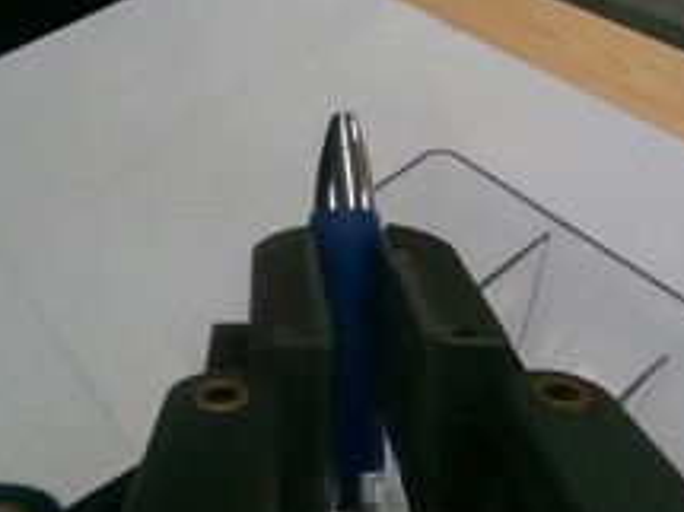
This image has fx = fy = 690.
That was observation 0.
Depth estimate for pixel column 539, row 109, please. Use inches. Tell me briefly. 15.1 inches or so.
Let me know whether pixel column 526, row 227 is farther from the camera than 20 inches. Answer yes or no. No
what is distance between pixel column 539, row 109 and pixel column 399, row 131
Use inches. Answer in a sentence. I'd say 3.0 inches.
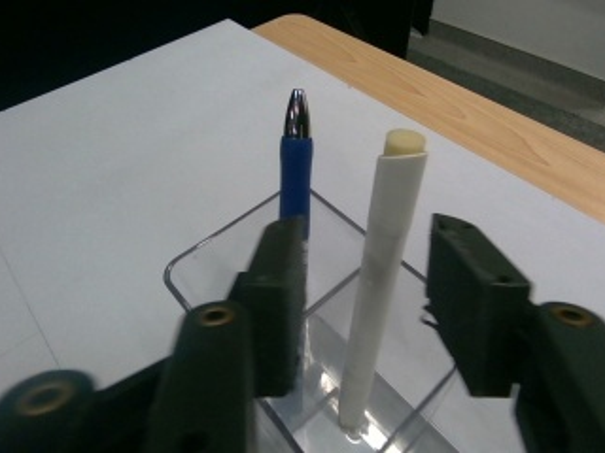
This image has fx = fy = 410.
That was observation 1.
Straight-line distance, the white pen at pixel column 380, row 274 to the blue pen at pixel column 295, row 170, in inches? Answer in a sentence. My estimate is 1.9 inches.
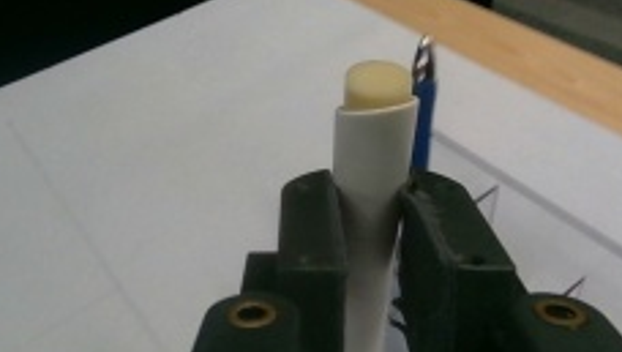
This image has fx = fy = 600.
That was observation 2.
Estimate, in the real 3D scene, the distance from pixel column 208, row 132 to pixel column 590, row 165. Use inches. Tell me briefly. ~9.8 inches
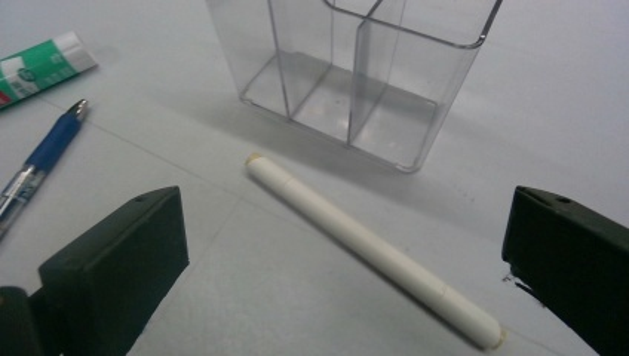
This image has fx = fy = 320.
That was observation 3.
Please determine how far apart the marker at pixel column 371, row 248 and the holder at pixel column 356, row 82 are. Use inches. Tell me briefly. About 3.1 inches.
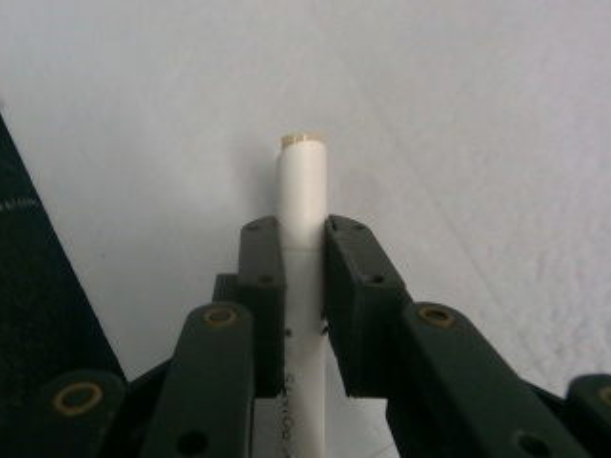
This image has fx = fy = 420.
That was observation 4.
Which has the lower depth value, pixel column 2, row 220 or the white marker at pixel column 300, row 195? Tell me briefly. the white marker at pixel column 300, row 195
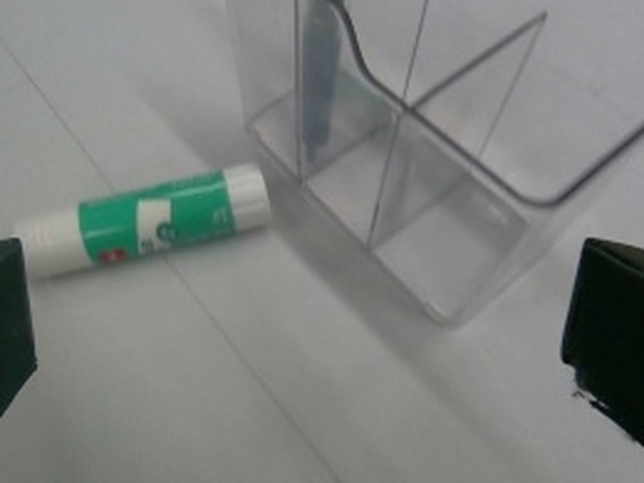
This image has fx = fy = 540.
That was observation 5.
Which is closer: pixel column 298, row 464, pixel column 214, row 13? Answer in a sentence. The closer one is pixel column 298, row 464.
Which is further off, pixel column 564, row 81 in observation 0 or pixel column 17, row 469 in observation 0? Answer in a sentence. The farther one is pixel column 564, row 81 in observation 0.
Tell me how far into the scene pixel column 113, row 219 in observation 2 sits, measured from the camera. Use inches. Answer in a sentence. The camera is 14.1 inches from pixel column 113, row 219 in observation 2.
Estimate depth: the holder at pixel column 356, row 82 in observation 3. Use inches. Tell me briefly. 5.9 inches, roughly.
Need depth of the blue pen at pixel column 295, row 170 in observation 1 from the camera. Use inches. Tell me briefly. About 5.7 inches from the camera.
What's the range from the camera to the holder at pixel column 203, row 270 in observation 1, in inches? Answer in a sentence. I'd say 5.8 inches.
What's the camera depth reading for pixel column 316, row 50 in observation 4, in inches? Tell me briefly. Maybe 5.5 inches.
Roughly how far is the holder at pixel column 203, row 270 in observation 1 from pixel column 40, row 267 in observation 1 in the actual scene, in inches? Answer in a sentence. It's about 7.2 inches.
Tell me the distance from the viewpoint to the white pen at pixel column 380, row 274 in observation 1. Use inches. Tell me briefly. About 5.0 inches from the camera.
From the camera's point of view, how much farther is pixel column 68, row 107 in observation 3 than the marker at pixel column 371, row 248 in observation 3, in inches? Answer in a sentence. I'd say 2.7 inches.
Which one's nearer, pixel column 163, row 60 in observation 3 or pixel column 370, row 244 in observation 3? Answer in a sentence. Pixel column 370, row 244 in observation 3 is in front.
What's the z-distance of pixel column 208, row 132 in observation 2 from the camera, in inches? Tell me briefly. Roughly 16.3 inches from the viewpoint.
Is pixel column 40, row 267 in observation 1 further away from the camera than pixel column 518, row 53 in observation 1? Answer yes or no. No
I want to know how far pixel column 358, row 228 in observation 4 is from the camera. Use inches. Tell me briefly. About 3.8 inches.
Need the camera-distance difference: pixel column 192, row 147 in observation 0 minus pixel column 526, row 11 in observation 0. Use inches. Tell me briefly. Approximately -4.1 inches.
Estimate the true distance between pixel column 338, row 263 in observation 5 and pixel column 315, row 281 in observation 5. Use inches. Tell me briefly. Around 0.4 inches, point to point.
